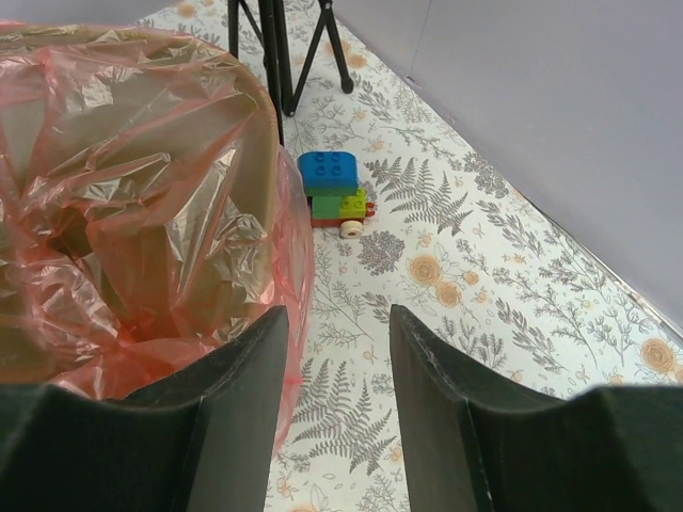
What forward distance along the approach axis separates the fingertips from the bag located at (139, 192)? 91 millimetres
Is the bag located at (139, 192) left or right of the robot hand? left
